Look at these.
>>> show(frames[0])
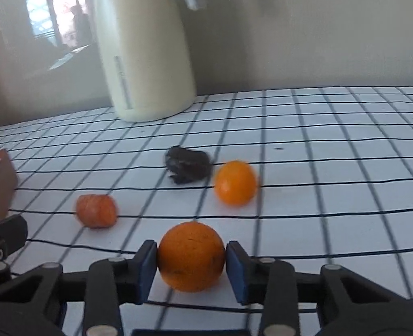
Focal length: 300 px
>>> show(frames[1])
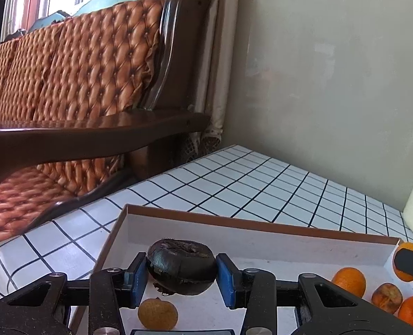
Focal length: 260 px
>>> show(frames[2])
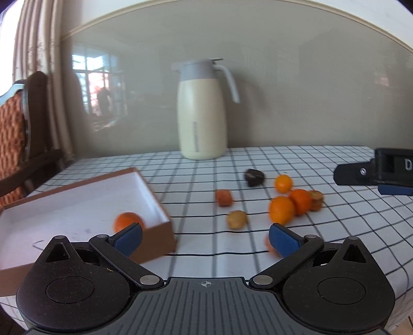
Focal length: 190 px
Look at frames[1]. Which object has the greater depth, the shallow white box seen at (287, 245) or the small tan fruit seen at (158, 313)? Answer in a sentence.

The shallow white box is the farther one.

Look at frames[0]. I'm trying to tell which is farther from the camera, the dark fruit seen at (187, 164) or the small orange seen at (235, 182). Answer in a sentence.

My answer is the dark fruit.

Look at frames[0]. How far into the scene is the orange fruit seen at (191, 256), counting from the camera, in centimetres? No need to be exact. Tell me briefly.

Roughly 13 cm from the viewpoint.

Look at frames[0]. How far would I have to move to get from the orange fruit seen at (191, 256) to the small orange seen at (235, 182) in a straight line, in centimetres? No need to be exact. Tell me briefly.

Best guess: 10 cm.

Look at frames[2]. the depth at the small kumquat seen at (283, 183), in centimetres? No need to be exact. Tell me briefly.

About 31 cm.

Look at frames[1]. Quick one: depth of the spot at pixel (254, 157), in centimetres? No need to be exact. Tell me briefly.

57 cm or so.

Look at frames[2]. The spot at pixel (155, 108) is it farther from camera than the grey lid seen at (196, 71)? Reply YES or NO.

YES

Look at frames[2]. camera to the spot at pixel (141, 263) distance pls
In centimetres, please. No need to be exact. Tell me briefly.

Depth: 20 cm.

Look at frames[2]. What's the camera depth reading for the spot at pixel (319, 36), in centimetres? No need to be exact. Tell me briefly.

Roughly 46 cm from the viewpoint.

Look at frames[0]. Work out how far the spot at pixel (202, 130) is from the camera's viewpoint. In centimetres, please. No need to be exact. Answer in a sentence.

It's roughly 38 cm from the lens.

